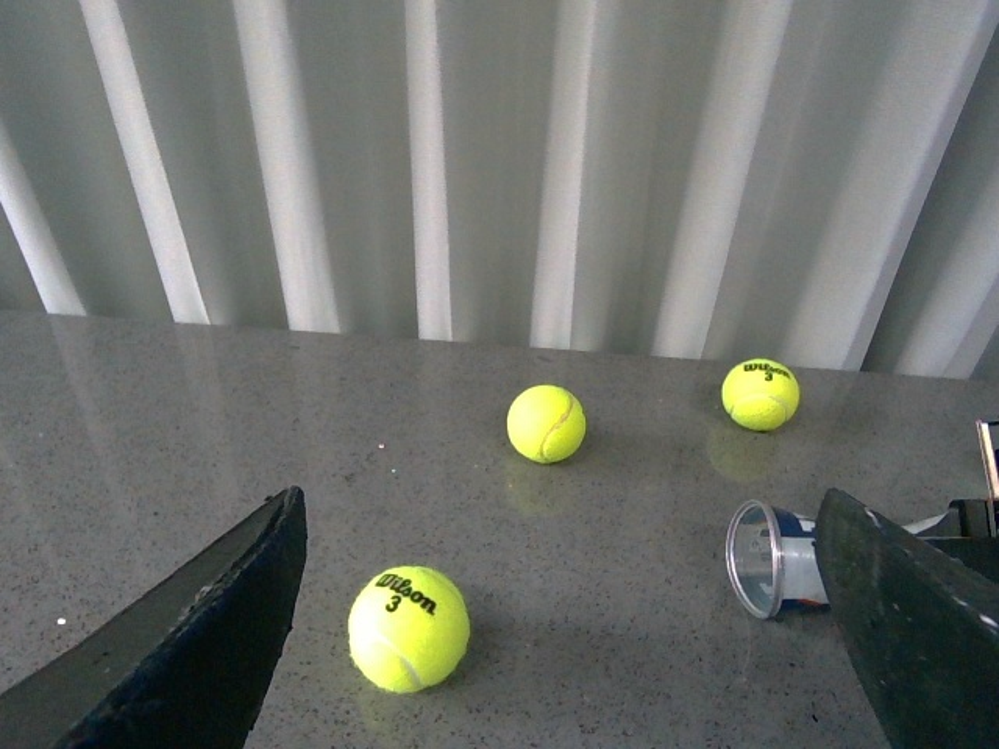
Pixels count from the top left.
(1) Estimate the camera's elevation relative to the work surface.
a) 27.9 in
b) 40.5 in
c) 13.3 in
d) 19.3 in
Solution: c
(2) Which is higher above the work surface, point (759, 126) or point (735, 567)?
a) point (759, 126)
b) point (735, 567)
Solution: a
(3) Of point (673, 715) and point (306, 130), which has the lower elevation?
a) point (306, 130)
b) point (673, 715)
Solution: b
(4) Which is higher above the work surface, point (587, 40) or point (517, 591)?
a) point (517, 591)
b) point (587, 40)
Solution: b
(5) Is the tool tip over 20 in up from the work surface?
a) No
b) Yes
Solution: a
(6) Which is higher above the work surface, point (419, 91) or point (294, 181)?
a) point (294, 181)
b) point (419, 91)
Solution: b
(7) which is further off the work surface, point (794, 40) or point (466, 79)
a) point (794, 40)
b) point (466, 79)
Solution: a
